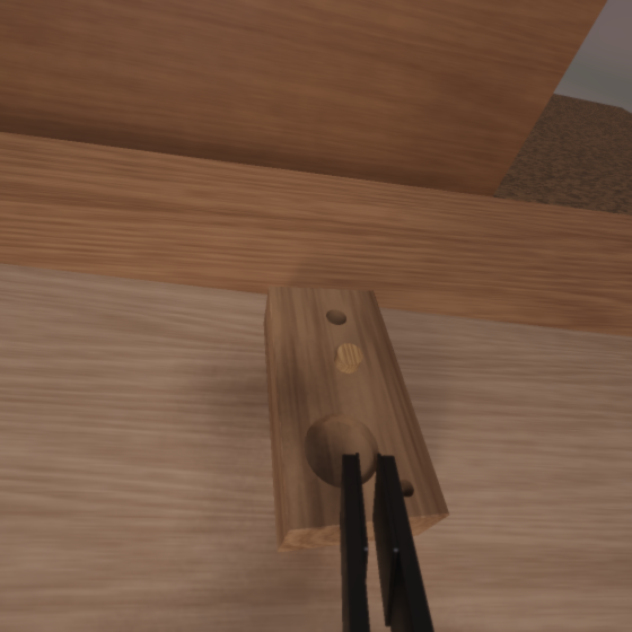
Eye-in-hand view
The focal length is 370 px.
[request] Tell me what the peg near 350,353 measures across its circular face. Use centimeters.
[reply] 1.1
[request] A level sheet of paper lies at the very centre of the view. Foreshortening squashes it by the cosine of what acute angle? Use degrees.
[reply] 44
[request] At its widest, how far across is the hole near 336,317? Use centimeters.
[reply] 1.0
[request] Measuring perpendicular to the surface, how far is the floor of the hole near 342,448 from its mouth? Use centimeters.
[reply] 0.7
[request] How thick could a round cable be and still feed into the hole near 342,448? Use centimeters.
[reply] 2.8
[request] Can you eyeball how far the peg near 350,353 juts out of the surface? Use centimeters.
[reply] 0.6
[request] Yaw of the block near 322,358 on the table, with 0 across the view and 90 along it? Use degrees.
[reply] 82
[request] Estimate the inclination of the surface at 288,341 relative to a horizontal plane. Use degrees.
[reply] 0
